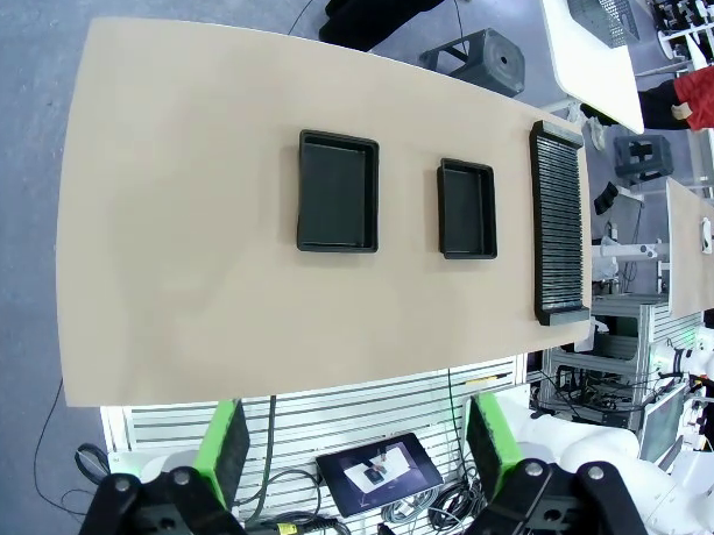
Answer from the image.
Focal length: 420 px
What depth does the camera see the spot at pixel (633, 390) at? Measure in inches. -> Maybe 62.6 inches.
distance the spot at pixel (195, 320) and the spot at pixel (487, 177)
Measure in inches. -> Looks like 24.2 inches.
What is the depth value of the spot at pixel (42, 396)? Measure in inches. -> The depth is 43.6 inches.
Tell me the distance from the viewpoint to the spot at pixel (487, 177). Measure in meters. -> Around 0.816 meters.
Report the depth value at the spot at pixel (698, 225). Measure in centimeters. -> About 152.7 centimeters from the camera.
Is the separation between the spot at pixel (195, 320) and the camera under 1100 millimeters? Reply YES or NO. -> YES
